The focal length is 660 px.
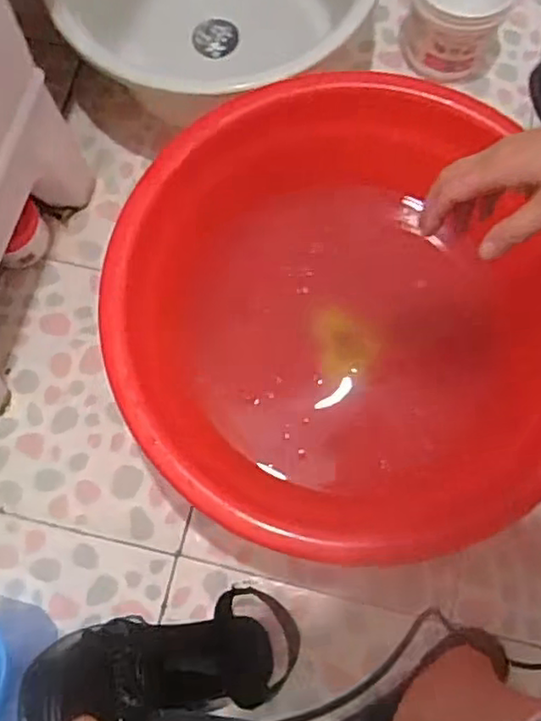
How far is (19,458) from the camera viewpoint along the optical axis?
74.3cm

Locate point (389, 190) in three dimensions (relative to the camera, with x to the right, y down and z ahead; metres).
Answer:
(0.133, -0.190, 0.737)

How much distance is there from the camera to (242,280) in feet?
2.414

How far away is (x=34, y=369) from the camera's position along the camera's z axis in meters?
0.784

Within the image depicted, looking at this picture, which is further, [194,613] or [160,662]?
[194,613]

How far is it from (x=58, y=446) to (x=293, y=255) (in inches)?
13.59

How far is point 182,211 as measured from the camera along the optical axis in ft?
2.279

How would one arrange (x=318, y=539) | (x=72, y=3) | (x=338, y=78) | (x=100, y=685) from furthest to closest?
(x=72, y=3) > (x=338, y=78) > (x=318, y=539) > (x=100, y=685)

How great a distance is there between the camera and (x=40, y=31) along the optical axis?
35.08 inches

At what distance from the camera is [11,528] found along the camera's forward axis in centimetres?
73.6

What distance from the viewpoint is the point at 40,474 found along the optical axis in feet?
2.438

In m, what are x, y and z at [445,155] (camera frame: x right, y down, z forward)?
(0.189, -0.221, 0.710)

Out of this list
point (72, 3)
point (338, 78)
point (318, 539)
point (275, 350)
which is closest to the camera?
point (318, 539)

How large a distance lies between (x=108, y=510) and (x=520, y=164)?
1.803 feet

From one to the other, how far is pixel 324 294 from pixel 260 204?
0.125 m

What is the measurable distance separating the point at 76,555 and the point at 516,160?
1.945 feet

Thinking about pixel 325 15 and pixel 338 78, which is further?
pixel 325 15

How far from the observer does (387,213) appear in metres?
0.746

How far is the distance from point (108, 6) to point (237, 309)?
17.88 inches

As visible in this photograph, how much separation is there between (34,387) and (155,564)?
0.251 metres

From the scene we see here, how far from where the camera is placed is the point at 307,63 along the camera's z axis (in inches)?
27.99

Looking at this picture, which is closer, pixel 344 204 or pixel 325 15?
pixel 344 204

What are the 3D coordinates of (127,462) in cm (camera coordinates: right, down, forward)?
(-16.4, 11.7, 75.9)
